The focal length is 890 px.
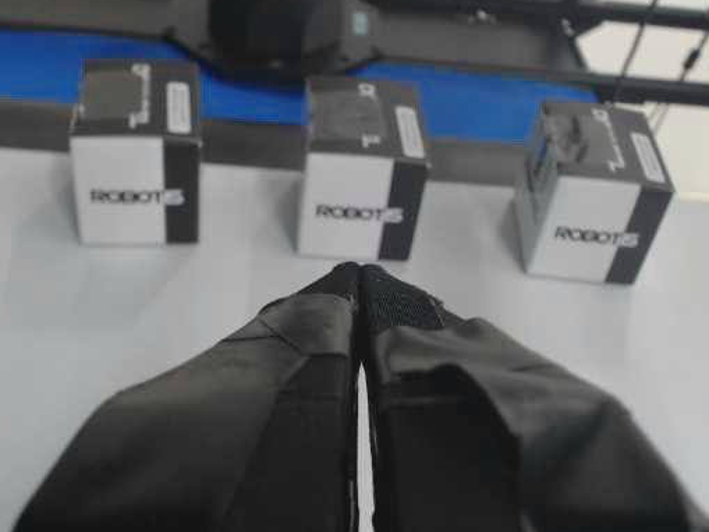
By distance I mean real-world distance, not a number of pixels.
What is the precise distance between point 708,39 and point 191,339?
2.975 feet

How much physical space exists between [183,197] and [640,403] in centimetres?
19.6

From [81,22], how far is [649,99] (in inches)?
22.05

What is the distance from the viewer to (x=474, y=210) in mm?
418

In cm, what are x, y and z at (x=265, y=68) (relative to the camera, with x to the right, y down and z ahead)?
(-7.7, -17.1, 76.9)

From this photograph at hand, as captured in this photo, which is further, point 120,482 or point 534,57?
point 534,57

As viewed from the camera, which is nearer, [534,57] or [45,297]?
[45,297]

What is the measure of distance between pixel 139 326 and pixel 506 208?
0.602 feet

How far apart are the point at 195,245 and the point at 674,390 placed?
7.98 inches

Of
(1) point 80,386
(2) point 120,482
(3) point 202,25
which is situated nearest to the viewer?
(2) point 120,482

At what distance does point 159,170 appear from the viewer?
34.6cm

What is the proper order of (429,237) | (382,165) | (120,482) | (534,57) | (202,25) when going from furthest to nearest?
(534,57)
(202,25)
(429,237)
(382,165)
(120,482)

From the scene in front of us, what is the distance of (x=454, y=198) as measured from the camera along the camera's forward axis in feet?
1.391

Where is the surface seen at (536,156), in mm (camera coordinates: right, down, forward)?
(80, -48, 388)

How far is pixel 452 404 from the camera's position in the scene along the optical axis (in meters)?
0.086

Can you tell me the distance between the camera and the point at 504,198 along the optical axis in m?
0.429

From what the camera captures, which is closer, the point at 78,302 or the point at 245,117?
the point at 78,302

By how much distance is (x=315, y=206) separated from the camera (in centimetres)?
35.9

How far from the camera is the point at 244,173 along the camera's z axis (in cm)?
41.8

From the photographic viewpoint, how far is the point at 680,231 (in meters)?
0.425

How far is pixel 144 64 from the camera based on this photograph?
375 millimetres

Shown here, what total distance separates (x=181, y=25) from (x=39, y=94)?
154mm

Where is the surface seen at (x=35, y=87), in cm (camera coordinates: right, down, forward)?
(-26.3, -14.7, 73.2)
